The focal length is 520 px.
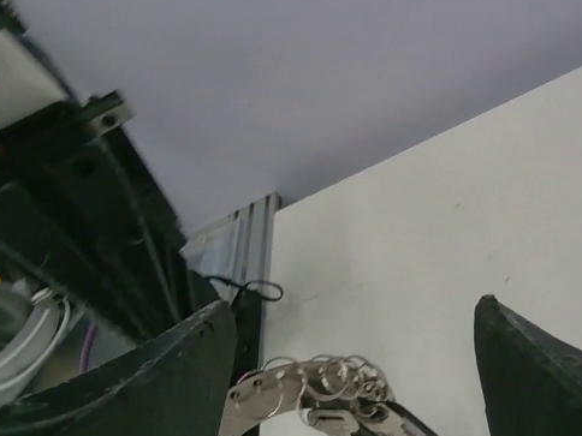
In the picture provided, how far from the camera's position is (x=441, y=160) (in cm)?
65.0

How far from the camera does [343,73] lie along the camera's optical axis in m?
0.710

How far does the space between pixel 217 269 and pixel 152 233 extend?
0.529 m

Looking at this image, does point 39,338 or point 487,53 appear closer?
point 487,53

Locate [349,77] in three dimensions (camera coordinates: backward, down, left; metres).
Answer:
(-0.713, -0.191, -0.081)

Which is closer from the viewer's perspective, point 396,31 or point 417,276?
point 417,276

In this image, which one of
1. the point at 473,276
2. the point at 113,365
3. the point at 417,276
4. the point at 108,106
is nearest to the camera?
the point at 113,365

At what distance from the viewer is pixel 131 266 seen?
223mm

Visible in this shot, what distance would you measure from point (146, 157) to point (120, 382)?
0.741 meters

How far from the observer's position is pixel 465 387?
1.338 feet

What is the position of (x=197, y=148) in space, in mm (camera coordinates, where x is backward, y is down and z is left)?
(-790, -101, 133)

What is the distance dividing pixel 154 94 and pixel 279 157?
192 mm

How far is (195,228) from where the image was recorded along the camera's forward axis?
2.913 ft

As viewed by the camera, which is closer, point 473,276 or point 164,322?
point 164,322

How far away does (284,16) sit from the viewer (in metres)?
0.663

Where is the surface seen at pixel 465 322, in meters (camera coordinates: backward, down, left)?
(-0.454, 0.095, -0.160)

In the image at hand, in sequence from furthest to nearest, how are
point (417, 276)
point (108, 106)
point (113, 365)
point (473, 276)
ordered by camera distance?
1. point (417, 276)
2. point (473, 276)
3. point (108, 106)
4. point (113, 365)

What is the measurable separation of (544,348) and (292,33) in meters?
0.637

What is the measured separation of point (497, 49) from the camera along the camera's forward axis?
2.236 ft

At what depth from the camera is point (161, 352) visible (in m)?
0.104

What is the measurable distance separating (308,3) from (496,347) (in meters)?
0.610

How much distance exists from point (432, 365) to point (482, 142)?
315mm

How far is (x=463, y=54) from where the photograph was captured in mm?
688
